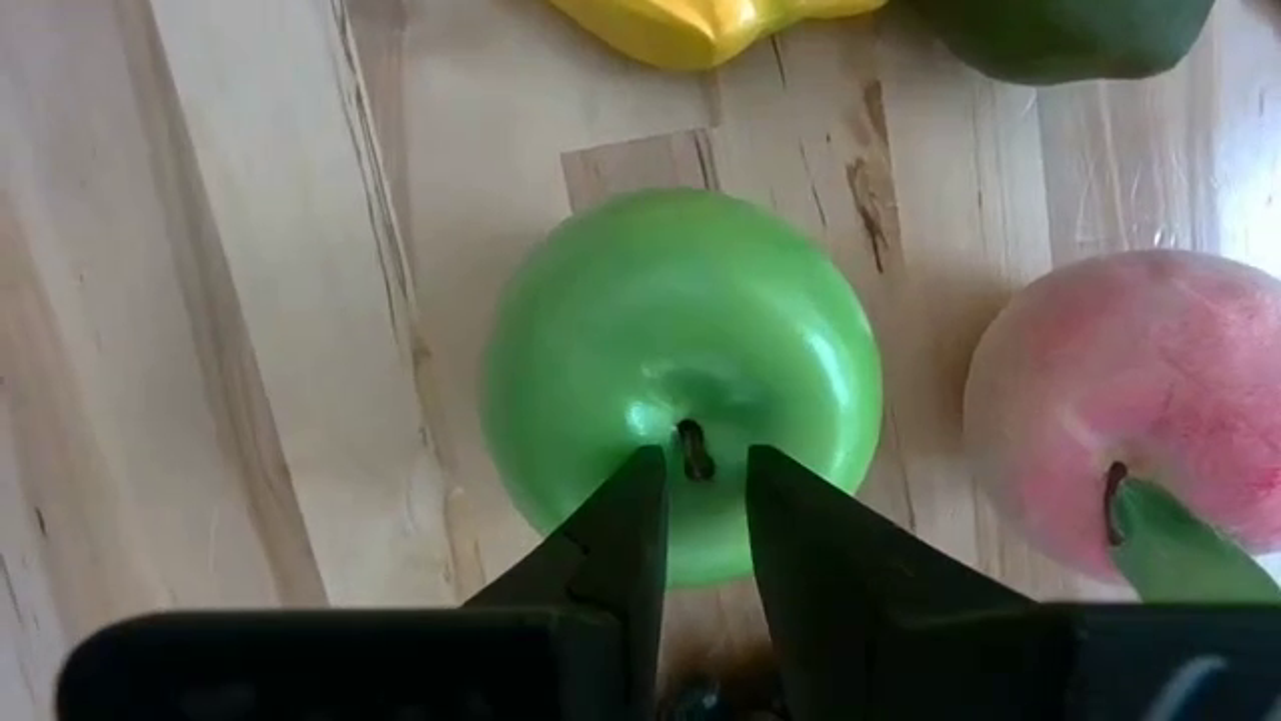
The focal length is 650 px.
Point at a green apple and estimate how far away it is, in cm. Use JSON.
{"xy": [681, 371], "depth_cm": 10.6}
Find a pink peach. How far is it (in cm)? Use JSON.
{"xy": [1149, 409], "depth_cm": 12.5}
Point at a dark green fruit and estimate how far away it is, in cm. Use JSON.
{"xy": [1059, 31], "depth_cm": 12.9}
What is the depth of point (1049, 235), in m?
0.180
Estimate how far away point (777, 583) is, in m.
0.087
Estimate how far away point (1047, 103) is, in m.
0.175
